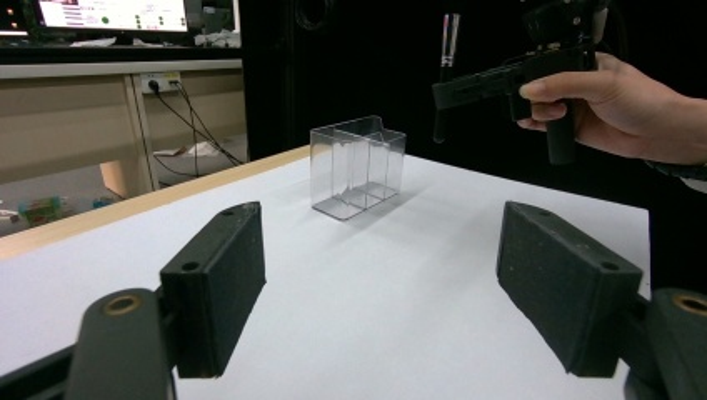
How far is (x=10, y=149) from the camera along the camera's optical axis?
126.8 cm

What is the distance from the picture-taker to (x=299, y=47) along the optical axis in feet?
4.883

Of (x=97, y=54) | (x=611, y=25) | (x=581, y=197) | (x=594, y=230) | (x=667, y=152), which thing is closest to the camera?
(x=667, y=152)

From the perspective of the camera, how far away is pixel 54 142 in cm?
135.9

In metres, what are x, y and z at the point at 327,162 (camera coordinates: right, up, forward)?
(-0.030, 0.044, 0.423)

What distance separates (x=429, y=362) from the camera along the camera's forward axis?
0.258m

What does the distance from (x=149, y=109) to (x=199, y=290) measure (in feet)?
5.880

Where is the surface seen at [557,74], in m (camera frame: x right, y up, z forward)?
(0.175, 0.108, 0.307)

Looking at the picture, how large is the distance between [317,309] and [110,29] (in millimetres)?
2016

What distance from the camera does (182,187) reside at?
55.4cm

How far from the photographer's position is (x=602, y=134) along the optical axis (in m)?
0.332

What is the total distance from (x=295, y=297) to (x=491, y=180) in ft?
1.337

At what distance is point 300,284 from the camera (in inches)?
12.92

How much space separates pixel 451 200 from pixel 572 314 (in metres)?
0.447

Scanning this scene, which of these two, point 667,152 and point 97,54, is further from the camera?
point 97,54

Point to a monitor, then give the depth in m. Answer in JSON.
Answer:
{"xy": [112, 15], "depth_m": 1.694}

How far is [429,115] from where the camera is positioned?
121.5 cm

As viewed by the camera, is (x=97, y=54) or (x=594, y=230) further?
(x=97, y=54)
